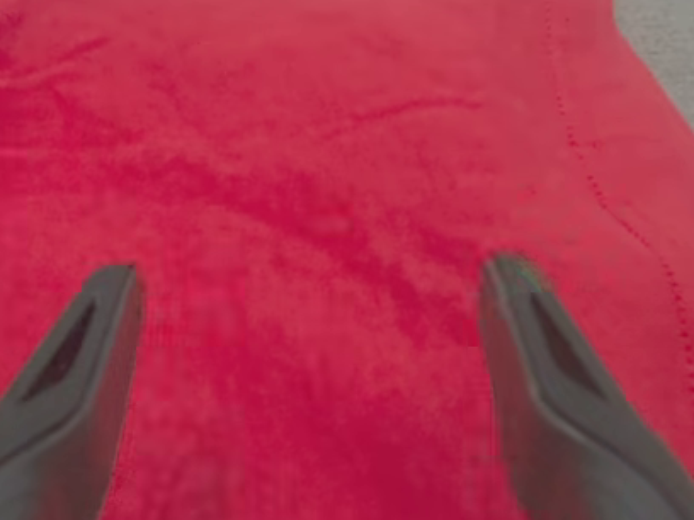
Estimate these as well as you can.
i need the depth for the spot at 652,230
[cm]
15.6 centimeters
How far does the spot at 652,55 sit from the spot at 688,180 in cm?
4.8 centimeters
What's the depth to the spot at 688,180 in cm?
16.7 centimeters
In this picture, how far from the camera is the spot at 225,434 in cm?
12.4 centimeters
